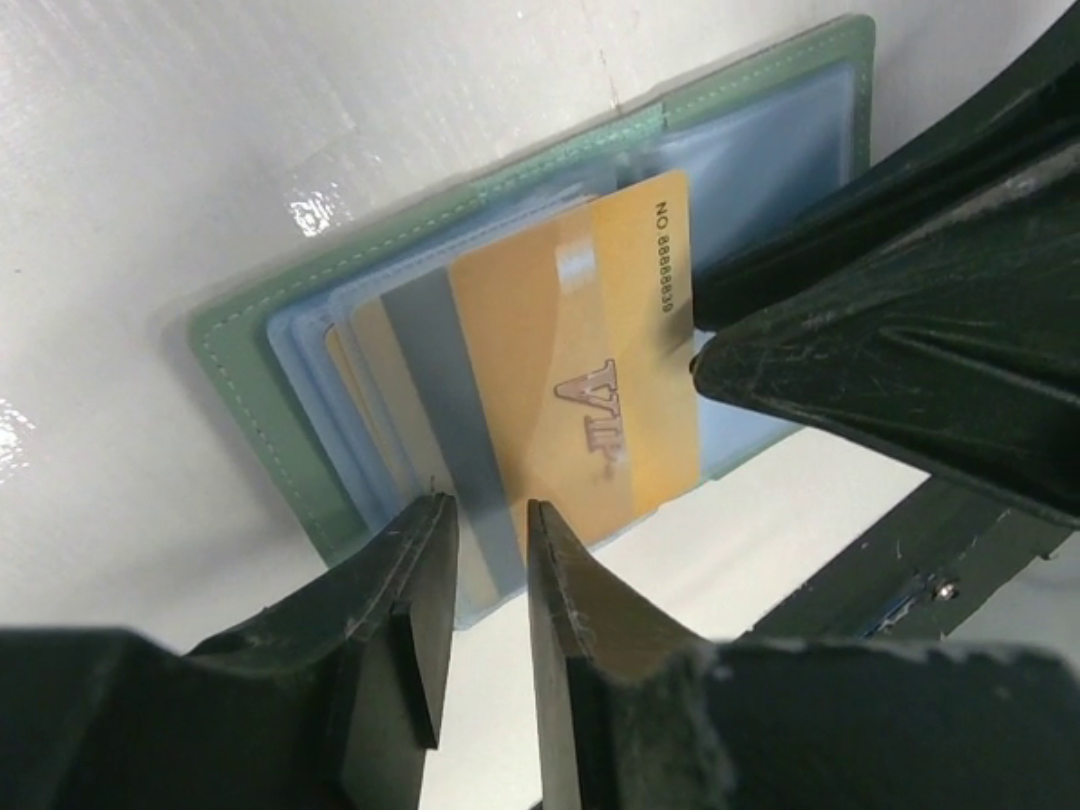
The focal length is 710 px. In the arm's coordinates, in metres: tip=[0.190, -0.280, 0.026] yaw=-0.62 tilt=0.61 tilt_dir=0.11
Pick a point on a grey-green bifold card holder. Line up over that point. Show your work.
Grey-green bifold card holder: at (767, 132)
Spot straight below the gripper: (475, 492)
Error right in the picture ≈ 0.076 m
Error up in the picture ≈ 0.069 m
Picture right, in the arm's axes = (cos(yaw), sin(yaw)) = (cos(-0.62), sin(-0.62)) = (0.814, -0.581)
Picture up, in the arm's axes = (-sin(yaw), cos(yaw)) = (0.581, 0.814)
Move = error right · picture right + error up · picture up = 0.076 · (0.814, -0.581) + 0.069 · (0.581, 0.814) = (0.102, 0.012) m
New position = tip + move = (0.190, -0.280) + (0.102, 0.012) = (0.292, -0.268) m
Length of the move = √(0.102² + 0.012²) = 0.103 m
Lined up before moving (within 0.02 m)? 0.103 ≥ 0.02, so no
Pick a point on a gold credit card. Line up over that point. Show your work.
Gold credit card: at (576, 306)
Spot straight below the gripper: (475, 492)
Error right in the picture ≈ 0.024 m
Error up in the picture ≈ 0.039 m
Picture right, in the arm's axes = (cos(yaw), sin(yaw)) = (cos(-0.62), sin(-0.62)) = (0.814, -0.581)
Picture up, in the arm's axes = (-sin(yaw), cos(yaw)) = (0.581, 0.814)
Move = error right · picture right + error up · picture up = 0.024 · (0.814, -0.581) + 0.039 · (0.581, 0.814) = (0.042, 0.018) m
New position = tip + move = (0.190, -0.280) + (0.042, 0.018) = (0.232, -0.262) m
Length of the move = √(0.042² + 0.018²) = 0.046 m
Lined up before moving (within 0.02 m)? 0.046 ≥ 0.02, so no
